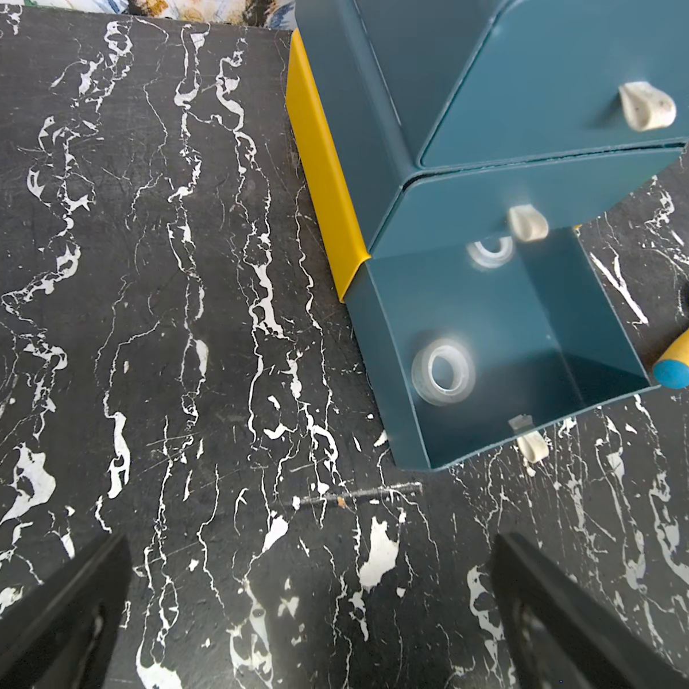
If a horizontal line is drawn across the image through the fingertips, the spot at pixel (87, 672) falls below it.
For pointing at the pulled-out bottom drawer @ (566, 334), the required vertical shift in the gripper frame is down.
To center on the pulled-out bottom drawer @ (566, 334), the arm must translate right.
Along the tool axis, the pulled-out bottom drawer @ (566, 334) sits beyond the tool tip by 23.7 centimeters.
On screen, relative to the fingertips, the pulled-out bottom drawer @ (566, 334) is higher.
